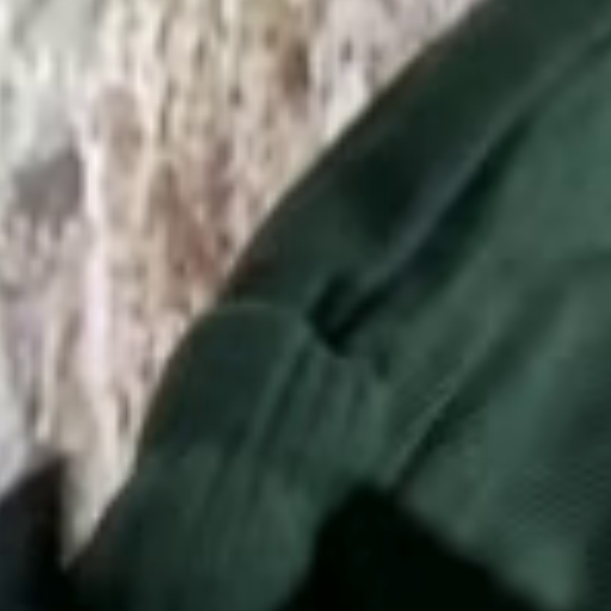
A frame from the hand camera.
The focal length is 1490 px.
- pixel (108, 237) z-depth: 16.0 centimetres
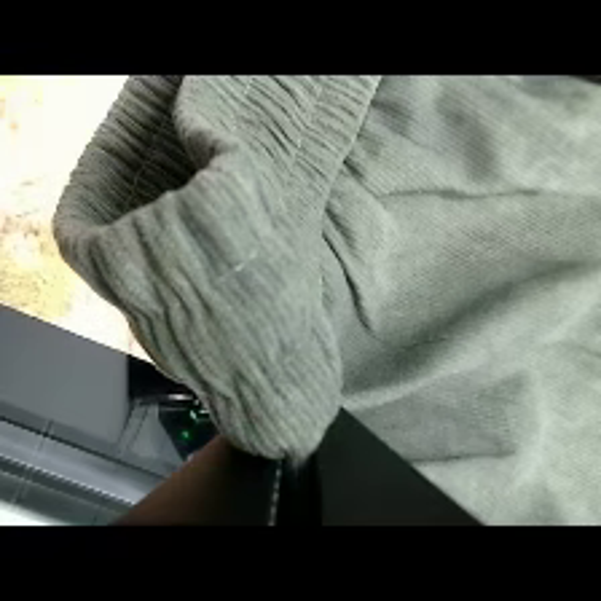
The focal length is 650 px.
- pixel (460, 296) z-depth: 17.3 centimetres
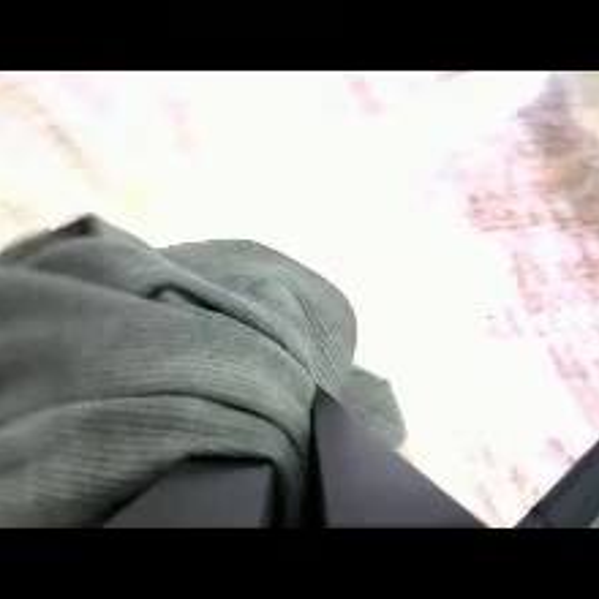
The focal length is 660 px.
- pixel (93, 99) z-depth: 47.9 centimetres
